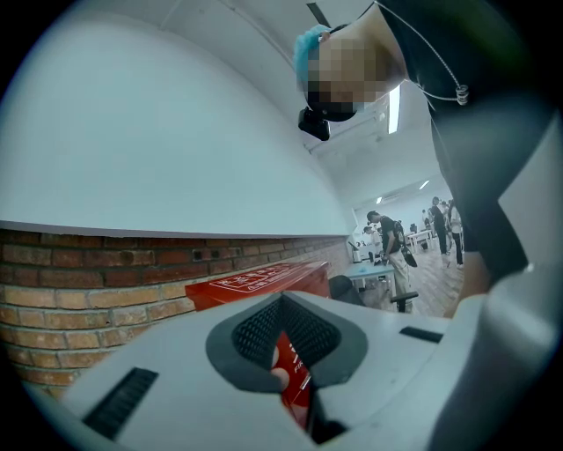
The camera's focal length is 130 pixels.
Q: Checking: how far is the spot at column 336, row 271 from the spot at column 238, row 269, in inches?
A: 61.6 in
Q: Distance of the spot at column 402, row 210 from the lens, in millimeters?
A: 3160 mm
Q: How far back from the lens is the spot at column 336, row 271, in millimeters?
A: 1724 mm
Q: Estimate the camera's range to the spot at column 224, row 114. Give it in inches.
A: 22.5 in
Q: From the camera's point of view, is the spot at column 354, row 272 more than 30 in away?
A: yes
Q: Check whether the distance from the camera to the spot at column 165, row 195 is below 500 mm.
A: yes
